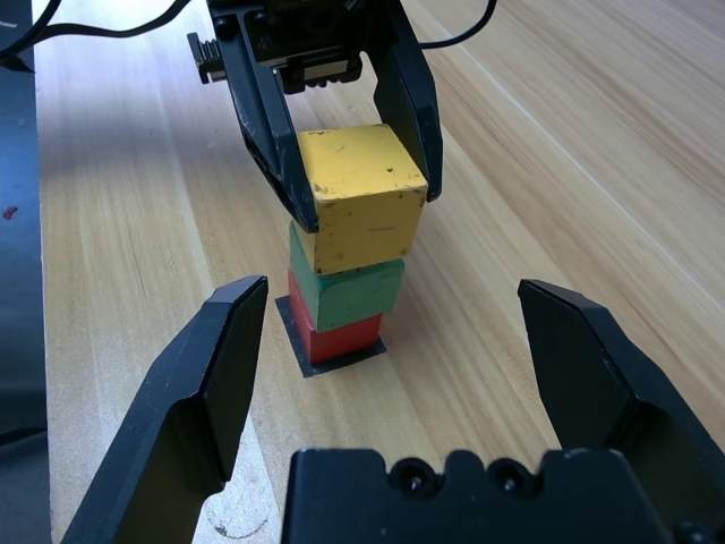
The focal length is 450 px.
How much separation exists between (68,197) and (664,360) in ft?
1.286

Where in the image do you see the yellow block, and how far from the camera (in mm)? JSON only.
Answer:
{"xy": [357, 196], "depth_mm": 154}

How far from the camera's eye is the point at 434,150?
0.547 feet

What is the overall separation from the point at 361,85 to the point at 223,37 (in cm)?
26.1

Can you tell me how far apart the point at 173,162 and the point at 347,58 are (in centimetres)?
17.9

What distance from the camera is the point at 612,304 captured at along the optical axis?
291mm

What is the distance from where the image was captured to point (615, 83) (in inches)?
17.81

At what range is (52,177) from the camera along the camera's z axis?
302mm

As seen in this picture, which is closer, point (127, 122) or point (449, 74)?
point (127, 122)

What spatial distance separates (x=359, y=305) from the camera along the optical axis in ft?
0.675

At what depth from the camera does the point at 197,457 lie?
0.280 ft

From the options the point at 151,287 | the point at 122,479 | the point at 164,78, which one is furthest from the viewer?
the point at 164,78

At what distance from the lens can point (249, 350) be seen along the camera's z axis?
112mm

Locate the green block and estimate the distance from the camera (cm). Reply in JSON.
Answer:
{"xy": [352, 289], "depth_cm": 19.4}

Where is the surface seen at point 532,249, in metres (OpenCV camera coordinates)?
(0.125, -0.016, 0.315)

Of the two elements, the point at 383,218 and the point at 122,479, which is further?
the point at 383,218

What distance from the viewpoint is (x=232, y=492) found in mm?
205

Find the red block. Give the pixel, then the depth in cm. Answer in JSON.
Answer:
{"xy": [341, 331], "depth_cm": 22.9}

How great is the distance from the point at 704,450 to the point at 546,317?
4.7 centimetres

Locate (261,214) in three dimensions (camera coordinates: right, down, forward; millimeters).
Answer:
(-65, -39, 305)
